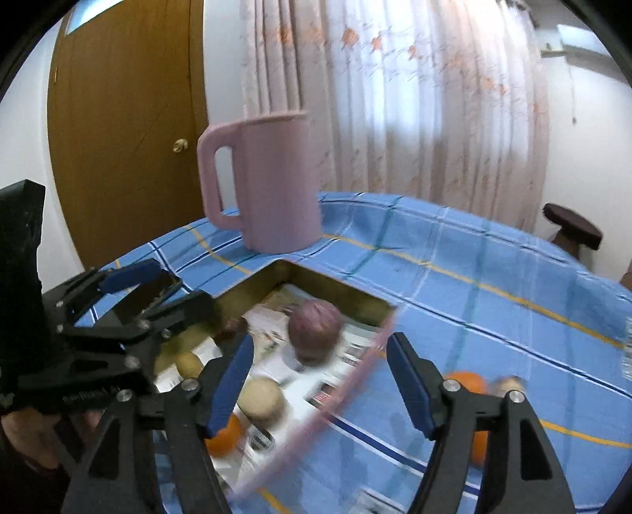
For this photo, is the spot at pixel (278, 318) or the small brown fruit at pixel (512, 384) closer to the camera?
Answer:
The small brown fruit at pixel (512, 384)
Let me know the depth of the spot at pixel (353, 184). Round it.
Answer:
Roughly 101 cm
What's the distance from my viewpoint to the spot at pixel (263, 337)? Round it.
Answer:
Roughly 23 cm
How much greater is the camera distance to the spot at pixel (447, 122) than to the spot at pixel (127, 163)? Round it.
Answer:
Roughly 30 cm
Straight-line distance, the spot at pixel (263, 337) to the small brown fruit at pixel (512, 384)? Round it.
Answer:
Roughly 23 cm
